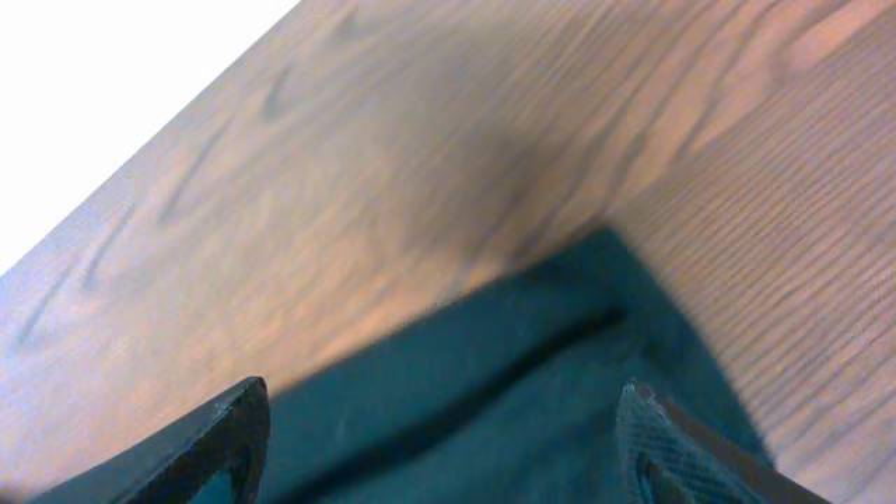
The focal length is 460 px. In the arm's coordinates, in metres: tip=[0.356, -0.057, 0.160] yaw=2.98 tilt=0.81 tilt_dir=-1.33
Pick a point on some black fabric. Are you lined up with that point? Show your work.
Black fabric: pixel (462, 415)
Going straight down, the gripper lands at: (563, 402)
Error right in the picture ≈ -0.057 m
Error up in the picture ≈ -0.007 m
Picture right, in the arm's axes = (cos(yaw), sin(yaw)) = (cos(2.98), sin(2.98)) = (-0.987, 0.161)
Picture up, in the arm's axes = (-sin(yaw), cos(yaw)) = (-0.161, -0.987)
Move = error right × picture right + error up × picture up = -0.057 × (-0.987, 0.161) + (-0.007) × (-0.161, -0.987) = (0.057, -0.002) m
New position = tip + move = (0.356, -0.057) + (0.057, -0.002) = (0.413, -0.059) m
Length of the move = √(0.057² + (-0.002)²) = 0.057 m
Lined up (within 0.02 m)? 0.057 ≥ 0.02, so no
